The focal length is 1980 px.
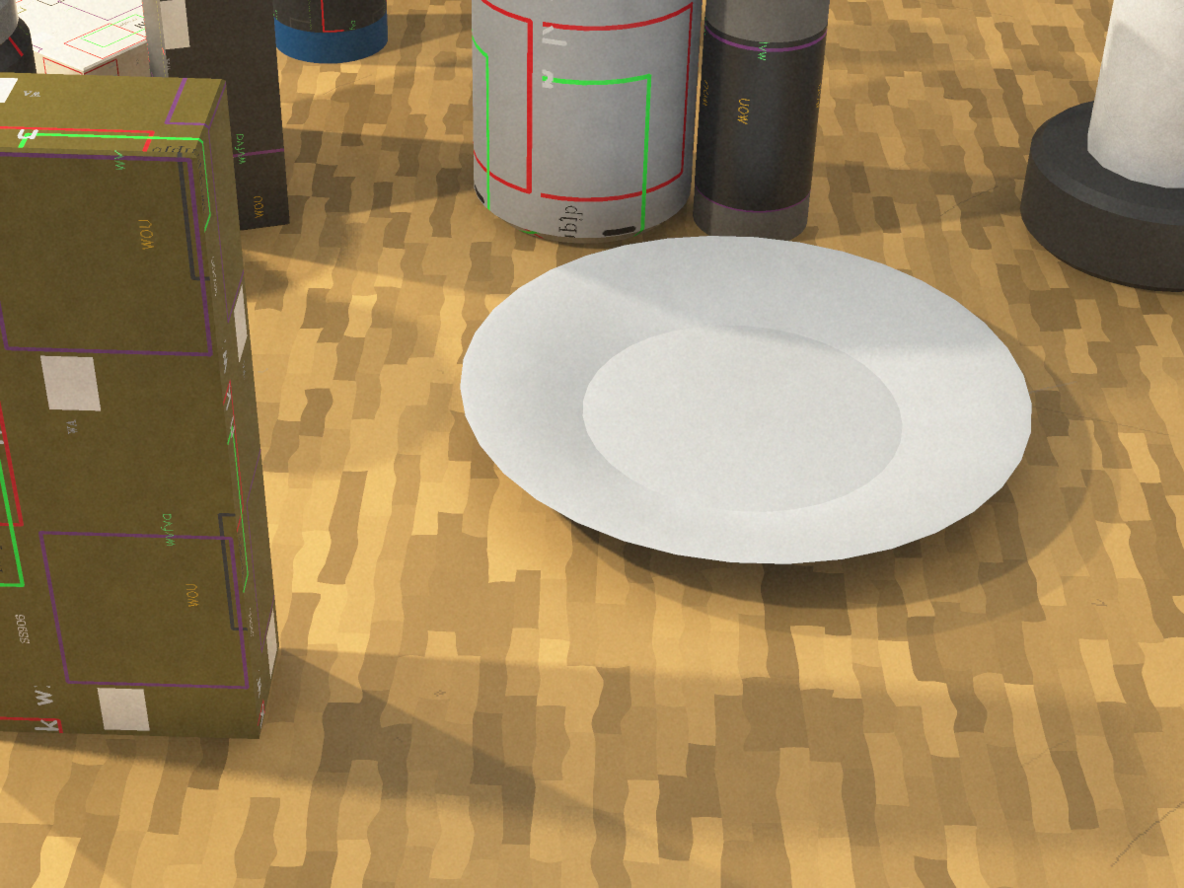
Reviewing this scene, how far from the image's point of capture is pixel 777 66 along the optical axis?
72.1 centimetres

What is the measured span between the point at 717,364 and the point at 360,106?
24.6 cm

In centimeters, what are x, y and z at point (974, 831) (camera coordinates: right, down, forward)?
(10.2, 10.3, 52.5)

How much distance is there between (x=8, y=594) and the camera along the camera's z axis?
0.52 metres

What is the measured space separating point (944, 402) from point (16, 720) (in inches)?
12.49

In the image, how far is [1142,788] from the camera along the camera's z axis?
0.54 metres

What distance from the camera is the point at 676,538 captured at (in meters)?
0.60

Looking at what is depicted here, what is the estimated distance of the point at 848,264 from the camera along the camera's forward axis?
2.381 ft

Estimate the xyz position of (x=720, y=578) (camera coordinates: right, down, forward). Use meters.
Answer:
(0.040, 0.041, 0.606)

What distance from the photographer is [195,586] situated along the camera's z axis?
0.51m

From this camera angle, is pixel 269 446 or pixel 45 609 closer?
pixel 45 609

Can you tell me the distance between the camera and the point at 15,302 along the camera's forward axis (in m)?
0.46

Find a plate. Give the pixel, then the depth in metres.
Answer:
(746,400), 0.676 metres

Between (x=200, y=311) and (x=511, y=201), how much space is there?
309mm

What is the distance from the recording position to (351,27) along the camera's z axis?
87.8 centimetres

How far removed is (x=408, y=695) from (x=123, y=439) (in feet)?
0.40

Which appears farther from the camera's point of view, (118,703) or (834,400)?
(834,400)

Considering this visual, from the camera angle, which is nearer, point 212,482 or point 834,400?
point 212,482
